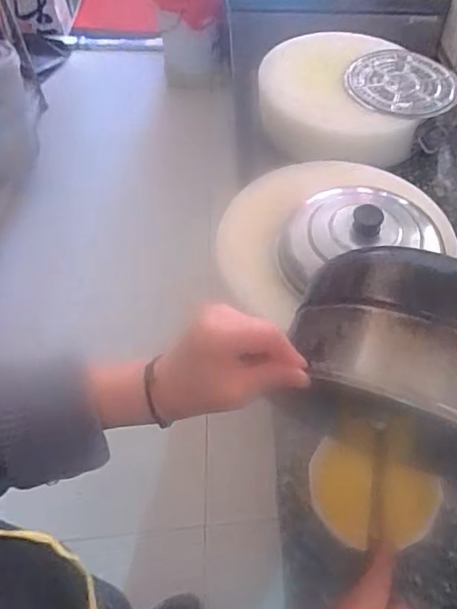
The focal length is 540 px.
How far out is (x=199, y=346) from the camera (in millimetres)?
415

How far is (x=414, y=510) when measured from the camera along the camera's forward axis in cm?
58.2

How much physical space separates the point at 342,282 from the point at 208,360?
0.137 metres

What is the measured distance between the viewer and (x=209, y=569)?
1400mm

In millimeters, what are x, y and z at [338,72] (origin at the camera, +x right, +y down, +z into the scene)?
(239, -500, 1108)

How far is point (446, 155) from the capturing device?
3.517 ft

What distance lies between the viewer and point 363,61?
111.1cm

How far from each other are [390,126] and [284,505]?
710mm

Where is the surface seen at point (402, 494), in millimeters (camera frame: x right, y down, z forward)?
(197, 210, 588)

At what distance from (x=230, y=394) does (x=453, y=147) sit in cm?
93.2

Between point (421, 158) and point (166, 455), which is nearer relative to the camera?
point (421, 158)

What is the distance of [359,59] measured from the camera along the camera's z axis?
1.110 m

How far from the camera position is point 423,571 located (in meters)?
0.634

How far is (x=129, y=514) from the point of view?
148.2cm

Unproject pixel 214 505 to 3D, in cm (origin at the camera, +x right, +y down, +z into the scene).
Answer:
(-2.0, 51.8, 146.6)

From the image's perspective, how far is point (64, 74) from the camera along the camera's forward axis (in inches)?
105.69

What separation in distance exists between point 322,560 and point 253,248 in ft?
1.600

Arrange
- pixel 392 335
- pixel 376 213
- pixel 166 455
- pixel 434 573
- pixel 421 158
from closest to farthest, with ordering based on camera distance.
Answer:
pixel 392 335
pixel 434 573
pixel 376 213
pixel 421 158
pixel 166 455

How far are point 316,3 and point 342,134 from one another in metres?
0.571

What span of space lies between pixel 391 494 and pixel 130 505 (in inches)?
40.87

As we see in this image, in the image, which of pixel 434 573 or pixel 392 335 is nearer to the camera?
pixel 392 335

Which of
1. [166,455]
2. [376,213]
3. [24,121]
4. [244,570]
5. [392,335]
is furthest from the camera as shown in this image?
[24,121]

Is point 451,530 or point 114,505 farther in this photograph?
point 114,505
